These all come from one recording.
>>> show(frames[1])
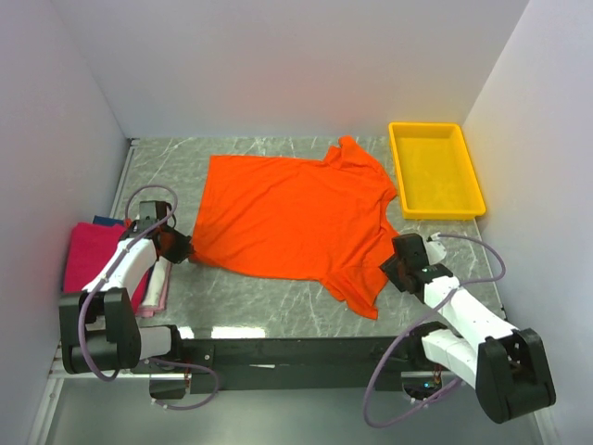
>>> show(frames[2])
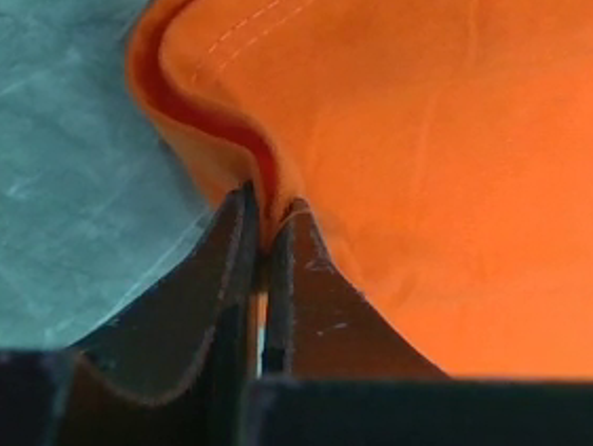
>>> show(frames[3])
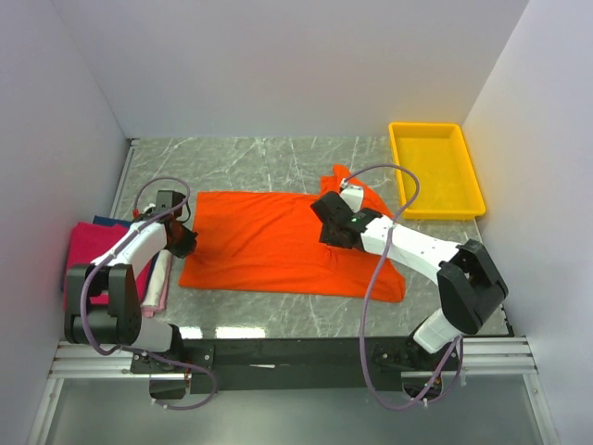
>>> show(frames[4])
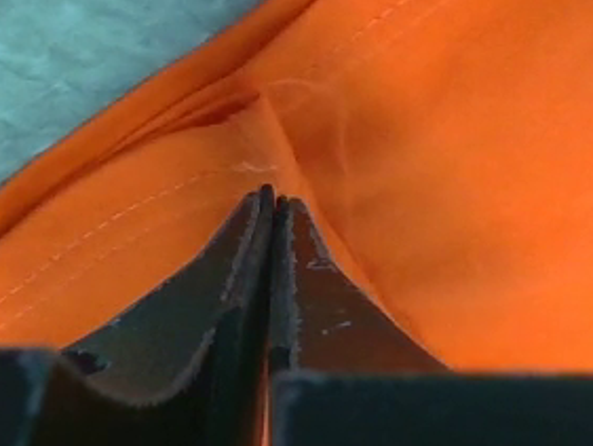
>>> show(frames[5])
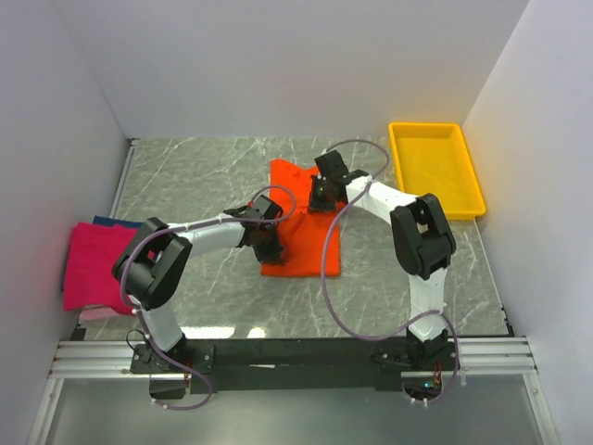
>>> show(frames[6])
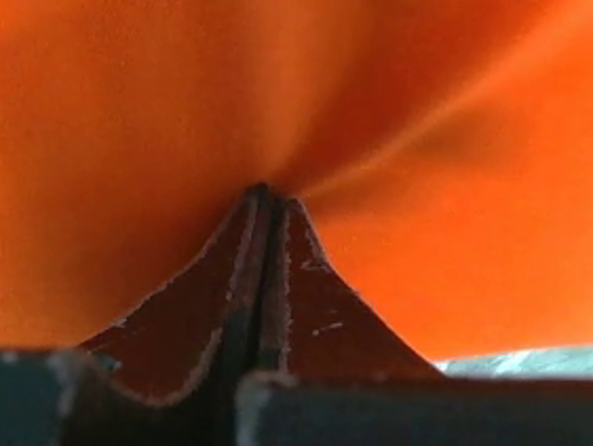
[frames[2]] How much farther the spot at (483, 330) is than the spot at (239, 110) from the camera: 90 mm.
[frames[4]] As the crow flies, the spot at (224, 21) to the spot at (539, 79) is 71 mm.
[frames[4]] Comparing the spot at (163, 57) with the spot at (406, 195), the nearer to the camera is the spot at (163, 57).
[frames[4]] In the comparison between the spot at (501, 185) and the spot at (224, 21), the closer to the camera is the spot at (224, 21).
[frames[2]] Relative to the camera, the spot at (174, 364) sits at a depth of 78 mm.
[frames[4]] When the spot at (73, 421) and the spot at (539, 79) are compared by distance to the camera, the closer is the spot at (73, 421).
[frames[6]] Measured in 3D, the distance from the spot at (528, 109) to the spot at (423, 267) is 38 mm.
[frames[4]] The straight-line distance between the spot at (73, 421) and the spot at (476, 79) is 147 mm.
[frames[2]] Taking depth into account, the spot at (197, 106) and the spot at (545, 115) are 97 mm apart.
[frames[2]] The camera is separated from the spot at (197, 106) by 170 mm.
